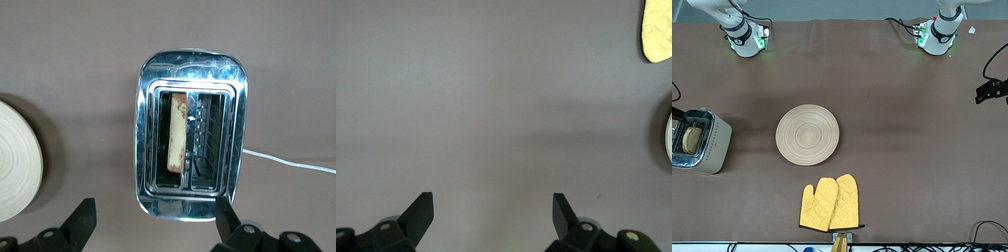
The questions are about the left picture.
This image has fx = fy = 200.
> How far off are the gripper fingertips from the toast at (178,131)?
about 11.1 centimeters
